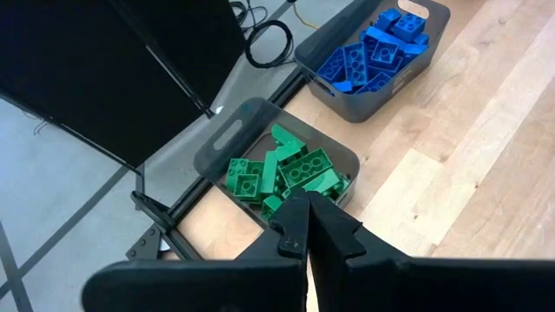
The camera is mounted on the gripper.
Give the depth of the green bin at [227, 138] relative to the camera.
Somewhere near 42.3 cm.
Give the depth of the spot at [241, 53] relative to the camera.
Somewhere near 178.3 cm.
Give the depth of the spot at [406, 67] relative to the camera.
Somewhere near 39.0 cm.
